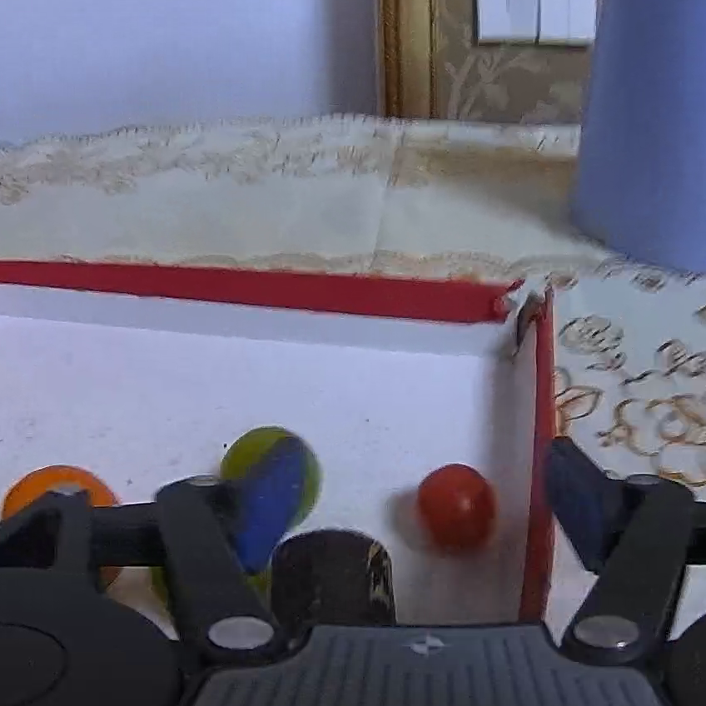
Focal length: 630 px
Any idea which is longer in real life, the red tomato near (457, 503) or the blue kettle?
The blue kettle.
Against the blue kettle, is the red tomato near (457, 503) positioned right or left in this shot?
Left.
To reach where the red tomato near (457, 503) sits, must the blue kettle move closer to the camera or farther from the camera?
Closer.
In the picture, does the path from the blue kettle to the red tomato near (457, 503) go down or up?
Down.
